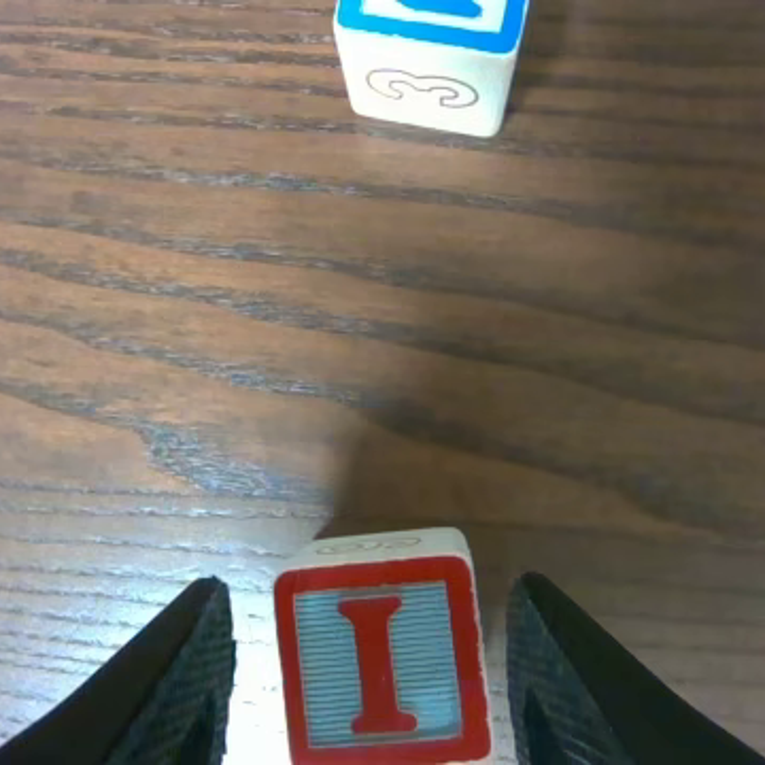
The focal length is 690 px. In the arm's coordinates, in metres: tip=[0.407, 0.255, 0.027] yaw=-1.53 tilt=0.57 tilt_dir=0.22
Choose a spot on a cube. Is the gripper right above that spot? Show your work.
Cube: pixel (375, 591)
Where the gripper would land: (361, 628)
Error right in the image ~ 0.002 m
Error up in the image ~ 0.005 m
Image right, in the arm's axes = (cos(yaw), sin(yaw)) = (cos(-1.53), sin(-1.53)) = (0.041, -0.999)
Image up, in the arm's axes = (-sin(yaw), cos(yaw)) = (0.999, 0.041)
Move = error right * image right + error up * image up = 0.002 * (0.041, -0.999) + 0.005 * (0.999, 0.041) = (0.005, -0.002) m
Target = tip + move = (0.407, 0.255) + (0.005, -0.002) = (0.412, 0.253) m
Distance to move = sqrt(0.005**2 + (-0.002)**2) = 0.005 m
Lined up (within 0.02 m)? 0.005 < 0.02, so yes
